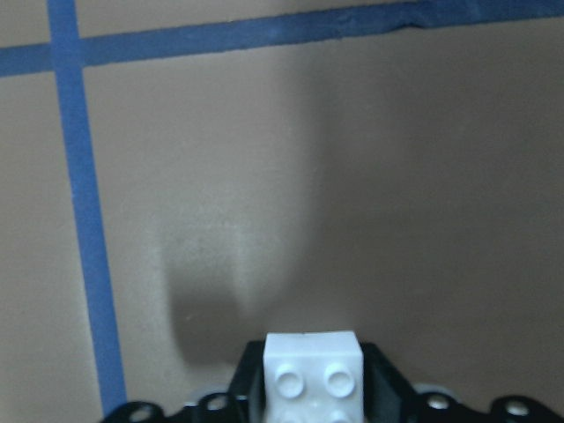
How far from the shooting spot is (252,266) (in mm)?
153

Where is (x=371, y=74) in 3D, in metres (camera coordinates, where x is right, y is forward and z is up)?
(0.031, 0.146, 0.049)

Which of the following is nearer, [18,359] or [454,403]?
[454,403]

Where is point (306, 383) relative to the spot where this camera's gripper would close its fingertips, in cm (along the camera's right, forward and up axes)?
(-0.5, -2.3, 0.0)

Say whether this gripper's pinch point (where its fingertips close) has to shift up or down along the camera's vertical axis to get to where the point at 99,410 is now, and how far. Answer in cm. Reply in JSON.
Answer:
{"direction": "down", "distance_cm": 1.9}

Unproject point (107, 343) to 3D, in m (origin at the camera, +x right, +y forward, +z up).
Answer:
(-0.068, 0.157, -0.051)

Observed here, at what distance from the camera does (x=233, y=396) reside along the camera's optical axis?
0.372ft

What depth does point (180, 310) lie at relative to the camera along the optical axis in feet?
0.51

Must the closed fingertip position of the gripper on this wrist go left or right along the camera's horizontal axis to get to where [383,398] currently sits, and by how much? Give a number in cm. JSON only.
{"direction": "right", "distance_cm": 1.8}

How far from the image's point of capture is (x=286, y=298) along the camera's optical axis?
153 mm

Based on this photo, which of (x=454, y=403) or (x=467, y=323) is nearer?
(x=454, y=403)

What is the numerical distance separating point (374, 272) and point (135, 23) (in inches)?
4.98

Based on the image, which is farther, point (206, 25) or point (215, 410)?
point (206, 25)

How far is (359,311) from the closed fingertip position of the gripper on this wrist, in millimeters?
27

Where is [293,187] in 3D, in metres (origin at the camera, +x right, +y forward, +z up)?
(0.003, 0.150, 0.009)

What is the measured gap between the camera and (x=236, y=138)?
0.490 feet

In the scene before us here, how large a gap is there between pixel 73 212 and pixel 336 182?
0.10 meters

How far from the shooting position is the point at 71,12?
0.484ft

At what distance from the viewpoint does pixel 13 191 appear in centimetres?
15.3

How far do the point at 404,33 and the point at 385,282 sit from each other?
90mm

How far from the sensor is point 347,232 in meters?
0.15

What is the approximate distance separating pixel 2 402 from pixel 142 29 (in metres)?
0.15

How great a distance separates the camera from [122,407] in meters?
0.11

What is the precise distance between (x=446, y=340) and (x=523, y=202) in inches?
2.29

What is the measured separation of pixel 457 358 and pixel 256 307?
78 millimetres
